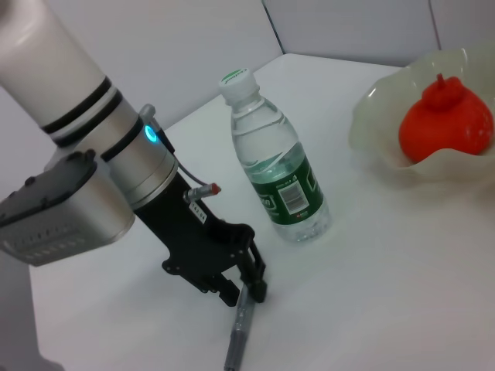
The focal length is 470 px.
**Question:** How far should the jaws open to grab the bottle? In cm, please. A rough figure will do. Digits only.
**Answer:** 6

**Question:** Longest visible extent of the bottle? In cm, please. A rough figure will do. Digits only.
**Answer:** 18

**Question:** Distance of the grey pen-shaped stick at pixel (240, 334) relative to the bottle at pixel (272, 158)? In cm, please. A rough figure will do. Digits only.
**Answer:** 16

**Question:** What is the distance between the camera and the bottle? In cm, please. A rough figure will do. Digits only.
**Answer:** 42

